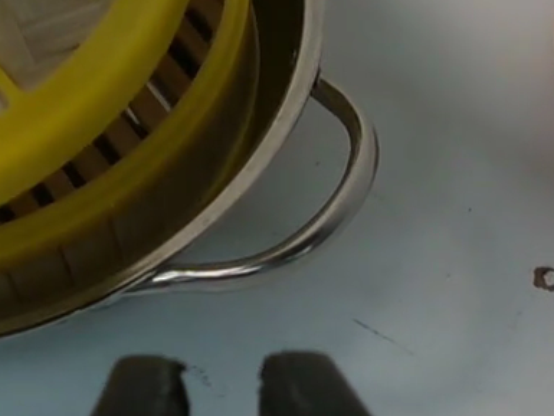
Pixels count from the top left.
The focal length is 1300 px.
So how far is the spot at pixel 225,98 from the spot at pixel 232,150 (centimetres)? Approx. 1.8 centimetres.
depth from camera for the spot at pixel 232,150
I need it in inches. Approx. 17.3 inches.
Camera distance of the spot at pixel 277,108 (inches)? Approx. 16.9 inches.
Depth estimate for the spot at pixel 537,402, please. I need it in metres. Approx. 0.456 metres.
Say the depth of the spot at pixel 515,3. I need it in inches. Approx. 21.9 inches.
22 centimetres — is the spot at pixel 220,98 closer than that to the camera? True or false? False.
